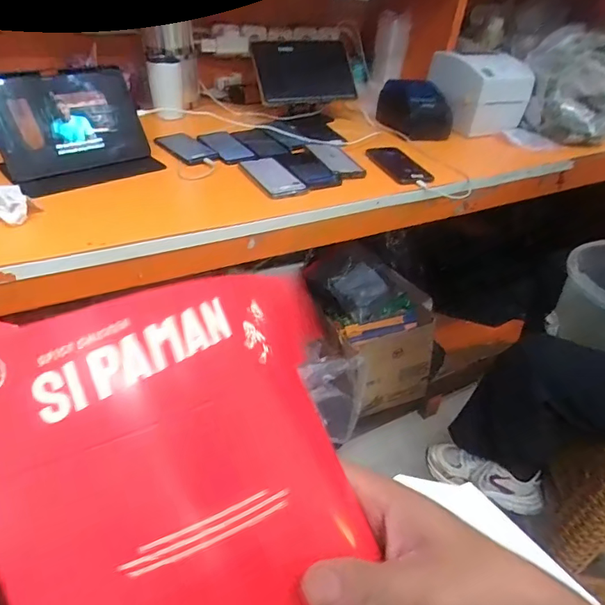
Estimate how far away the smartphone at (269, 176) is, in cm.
86.7
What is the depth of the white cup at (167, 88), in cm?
110.3
